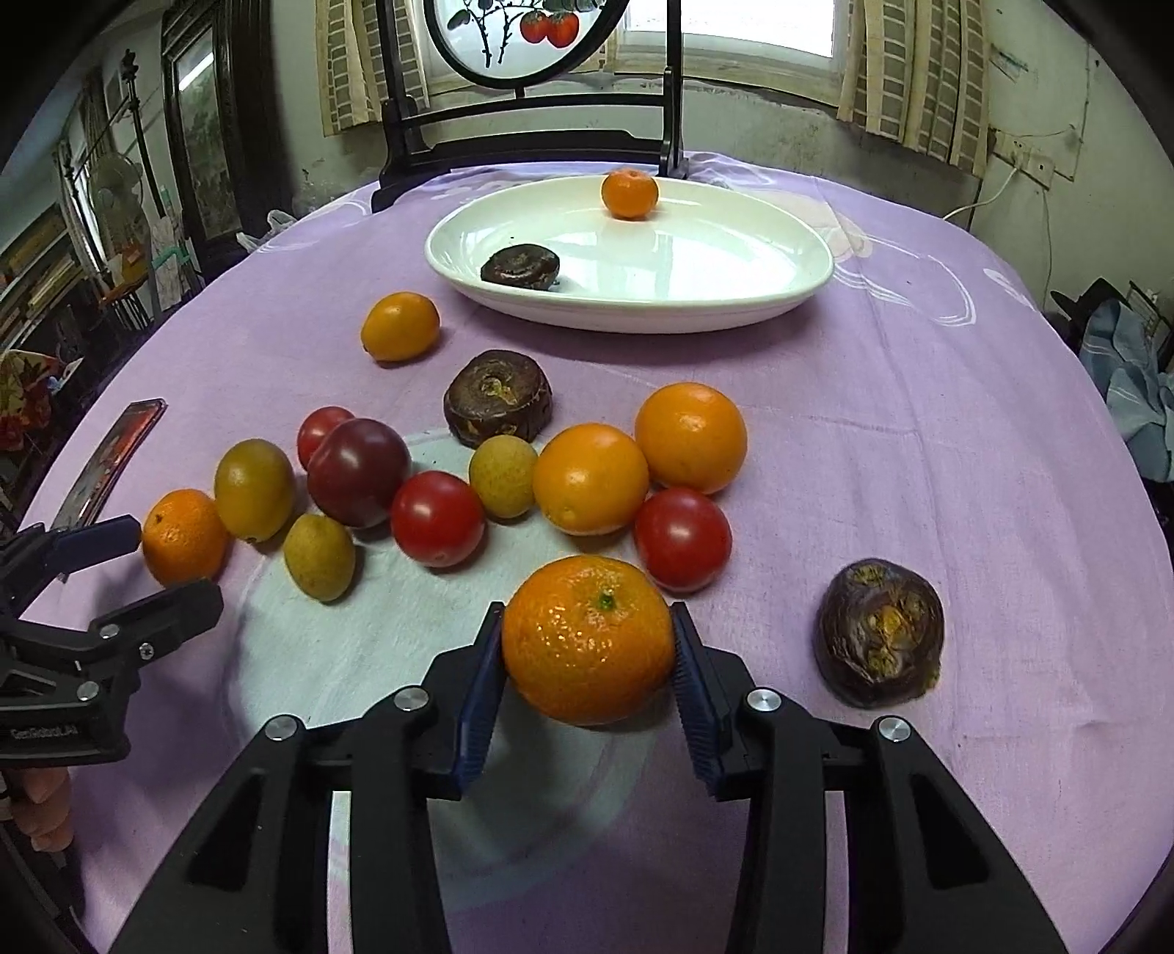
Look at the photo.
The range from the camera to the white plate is 17.4 centimetres.
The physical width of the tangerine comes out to 4.0 centimetres.
